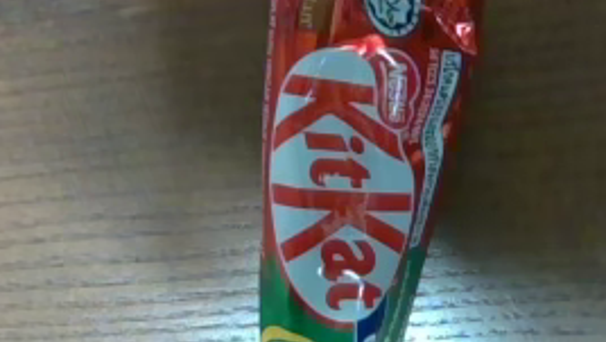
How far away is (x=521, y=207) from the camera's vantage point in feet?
0.419

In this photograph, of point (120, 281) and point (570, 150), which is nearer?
point (570, 150)

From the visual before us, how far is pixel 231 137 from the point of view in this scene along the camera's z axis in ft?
0.446

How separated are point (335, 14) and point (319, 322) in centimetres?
4.5

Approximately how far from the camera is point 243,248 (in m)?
0.139

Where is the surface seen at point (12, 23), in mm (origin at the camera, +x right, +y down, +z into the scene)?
(-53, -27, 140)

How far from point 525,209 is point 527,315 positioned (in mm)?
20

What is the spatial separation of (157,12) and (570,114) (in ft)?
0.247

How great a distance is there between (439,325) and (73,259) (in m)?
0.072

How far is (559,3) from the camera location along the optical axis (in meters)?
0.121

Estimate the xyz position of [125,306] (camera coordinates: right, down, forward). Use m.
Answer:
(-0.034, 0.026, 0.146)

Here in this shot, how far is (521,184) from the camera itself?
12.7 centimetres

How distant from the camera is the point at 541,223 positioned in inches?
5.02

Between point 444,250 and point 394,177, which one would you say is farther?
point 444,250

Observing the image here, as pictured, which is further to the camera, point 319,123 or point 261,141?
point 261,141

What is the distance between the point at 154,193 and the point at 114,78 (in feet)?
0.074

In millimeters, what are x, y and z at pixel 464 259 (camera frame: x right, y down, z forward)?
(29, 16, 131)

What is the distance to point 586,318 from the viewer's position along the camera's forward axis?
12.9cm

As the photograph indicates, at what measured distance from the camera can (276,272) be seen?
0.354ft

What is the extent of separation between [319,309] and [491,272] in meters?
0.039

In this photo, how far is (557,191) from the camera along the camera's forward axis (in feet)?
0.414
